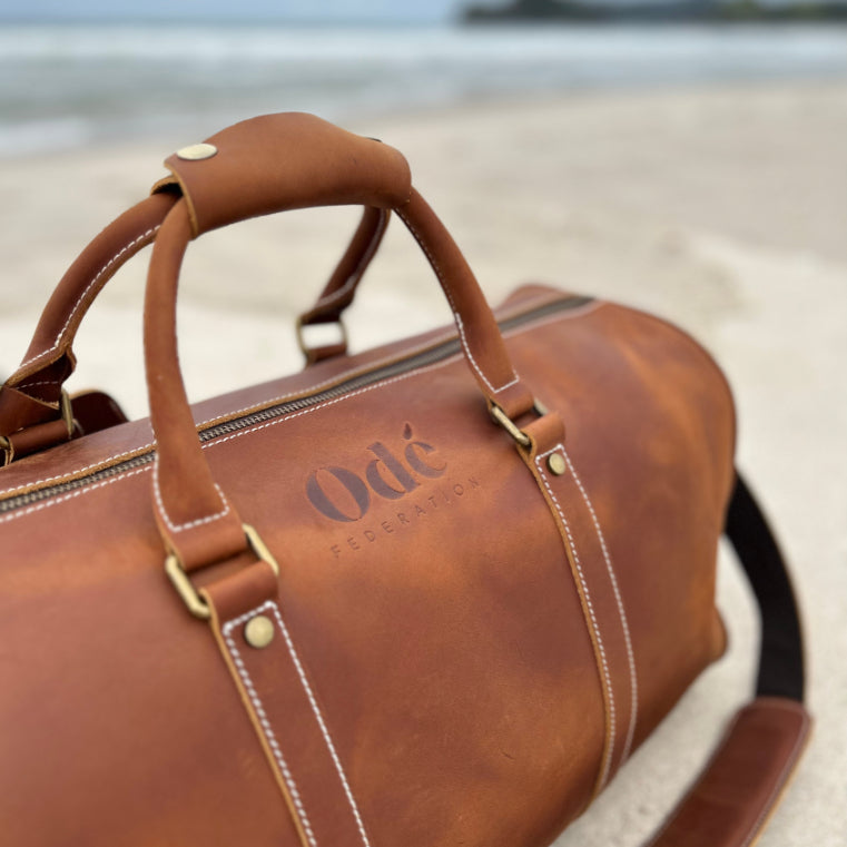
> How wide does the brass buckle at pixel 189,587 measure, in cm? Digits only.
4.0
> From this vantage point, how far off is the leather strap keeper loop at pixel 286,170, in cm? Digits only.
56.6
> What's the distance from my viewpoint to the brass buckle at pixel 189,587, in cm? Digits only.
53.0
